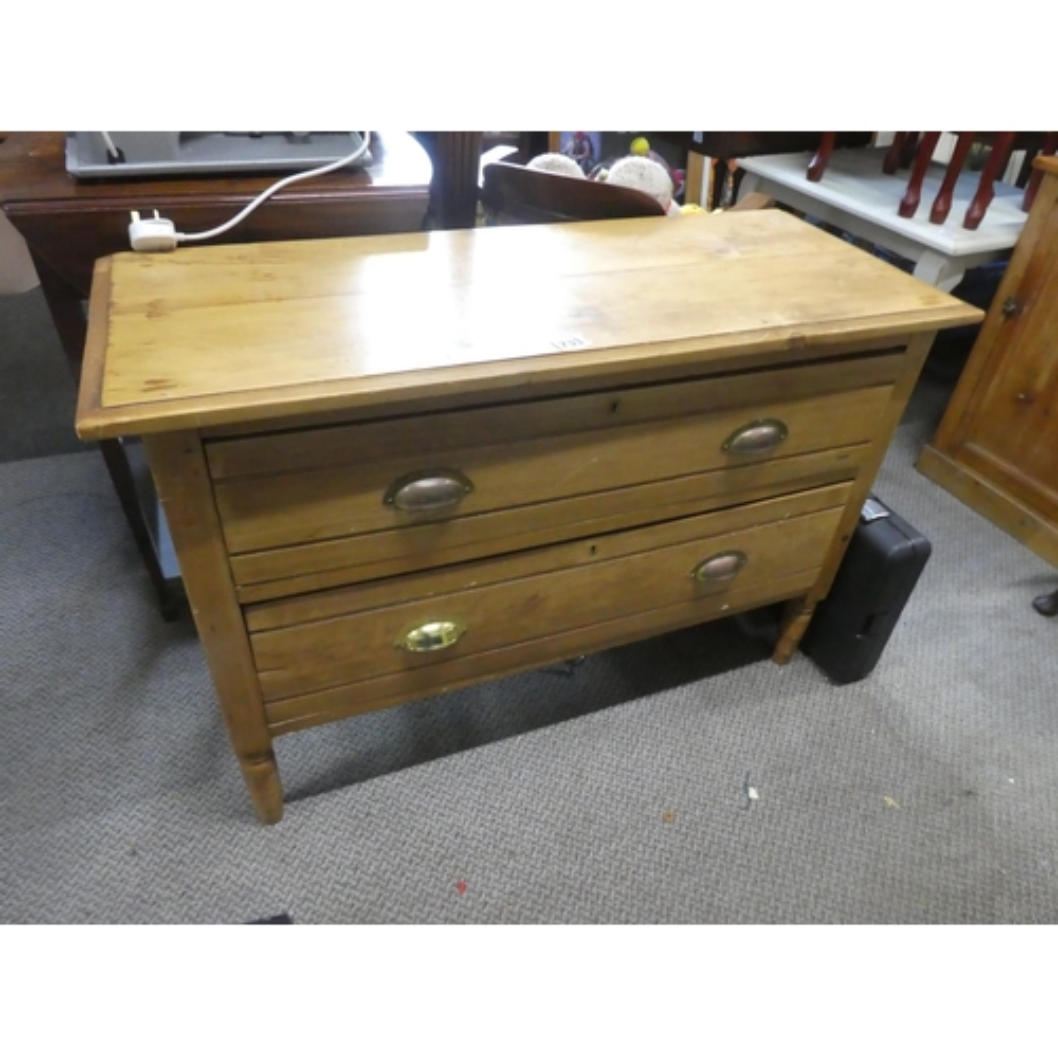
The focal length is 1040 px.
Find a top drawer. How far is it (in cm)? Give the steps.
Position in the image: (532, 468)
Endpoints: (221, 519), (881, 411)
Apparent span = √((881 − 221)² + (519 − 411)²) = 669 px
Physical span ≈ 81.6 cm
Depth = focal length × physical span / apparent span = 1040 × 81.6 / 669 = 126.9 cm
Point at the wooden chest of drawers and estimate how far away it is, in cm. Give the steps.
Position in the image: (498, 441)
Endpoints: (85, 434), (980, 314)
Apparent span = √((980 − 85)² + (434 − 314)²) = 903 px
Physical span ≈ 112.6 cm
Depth = focal length × physical span / apparent span = 1040 × 112.6 / 903 = 129.7 cm
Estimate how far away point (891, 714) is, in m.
1.758
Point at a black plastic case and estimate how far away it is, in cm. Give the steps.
Position in the image: (866, 595)
Endpoints: (830, 678), (900, 517)
Apparent span = √((900 − 830)² + (678 − 517)²) = 176 px
Physical span ≈ 28.2 cm
Depth = focal length × physical span / apparent span = 1040 × 28.2 / 176 = 166.6 cm
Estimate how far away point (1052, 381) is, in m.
1.985
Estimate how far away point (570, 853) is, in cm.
152.5
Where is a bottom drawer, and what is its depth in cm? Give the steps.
Position in the image: (530, 604)
Endpoints: (259, 671), (834, 527)
Apparent span = √((834 − 259)² + (671 − 527)²) = 593 px
Physical span ≈ 80.6 cm
Depth = focal length × physical span / apparent span = 1040 × 80.6 / 593 = 141.4 cm
